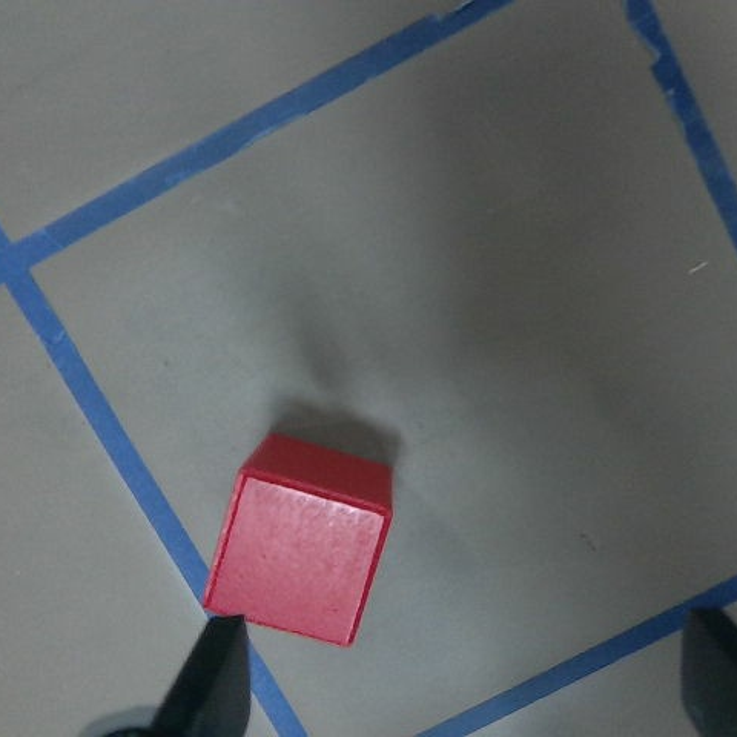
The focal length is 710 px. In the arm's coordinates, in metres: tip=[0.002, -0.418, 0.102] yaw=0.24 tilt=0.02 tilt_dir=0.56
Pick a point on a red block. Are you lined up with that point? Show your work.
Red block: at (306, 522)
Going straight down, the gripper lands at: (433, 491)
Offset right in the image ~ -0.042 m
Offset up in the image ~ 0.005 m (as if seen from straight overhead; perspective puts the point's pixel below the landing spot)
Image right, in the arm's axes = (cos(yaw), sin(yaw)) = (cos(0.24), sin(0.24)) = (0.971, 0.238)
Image up, in the arm's axes = (-sin(yaw), cos(yaw)) = (-0.238, 0.971)
Move = offset right * image right + offset up * image up = -0.042 * (0.971, 0.238) + 0.005 * (-0.238, 0.971) = (-0.042, -0.005) m
Goal = tip + move = (0.002, -0.418) + (-0.042, -0.005) = (-0.040, -0.423) m
Length of the move = sqrt((-0.042)**2 + (-0.005)**2) = 0.042 m
Lined up (within 0.02 m)? 0.042 >= 0.02, so no
